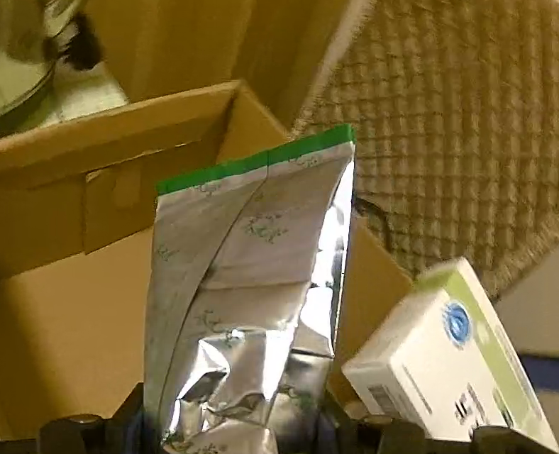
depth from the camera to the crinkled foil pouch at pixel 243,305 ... 12.2 centimetres
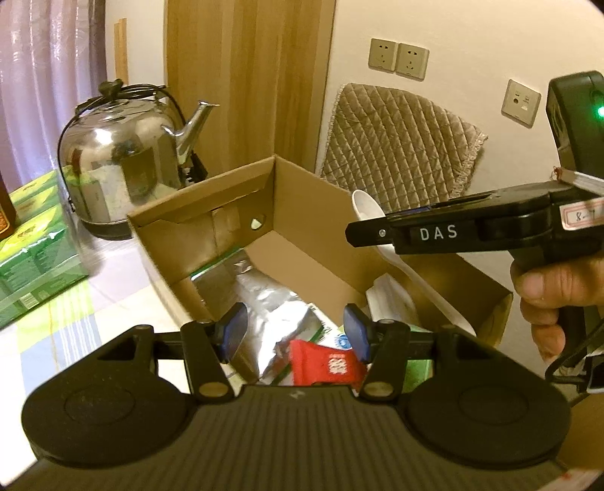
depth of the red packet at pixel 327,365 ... 20.8 centimetres
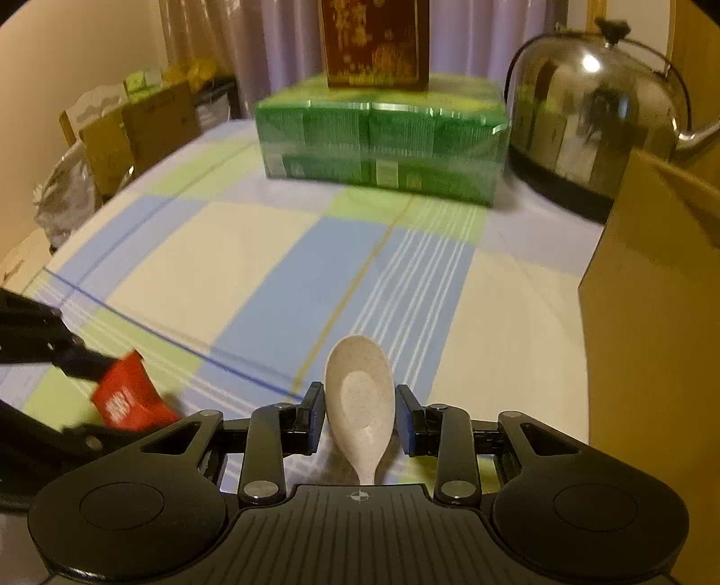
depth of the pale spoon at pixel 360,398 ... 14.8 centimetres
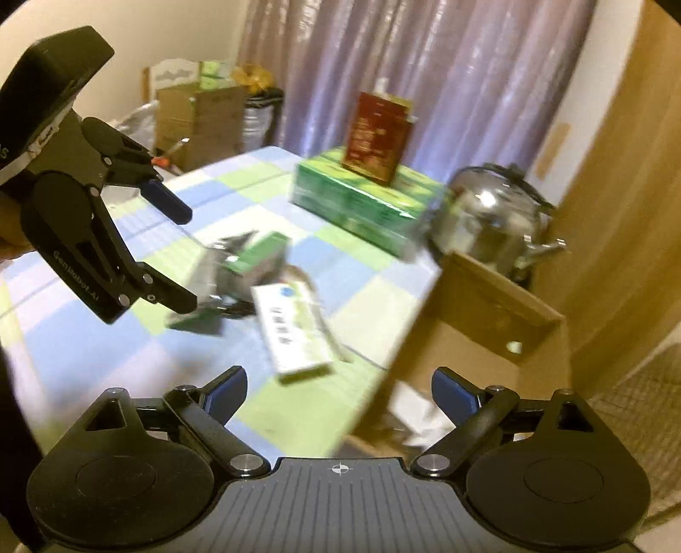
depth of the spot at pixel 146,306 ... 39.0 centimetres
